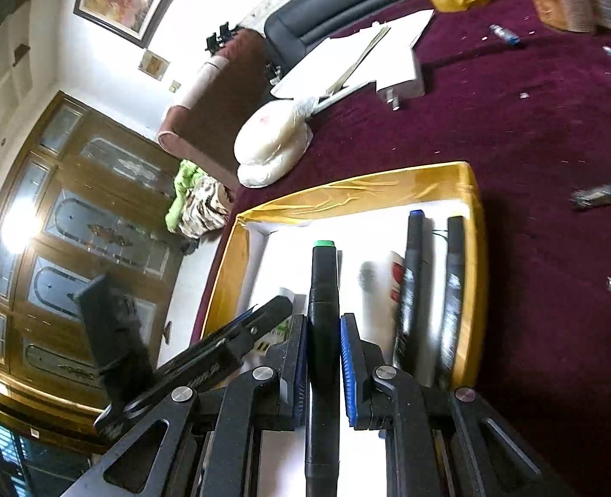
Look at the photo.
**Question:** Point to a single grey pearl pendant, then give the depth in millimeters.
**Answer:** This photo doesn't show any single grey pearl pendant.

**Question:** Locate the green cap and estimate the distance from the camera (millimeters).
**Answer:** 323,243, 138 millimetres

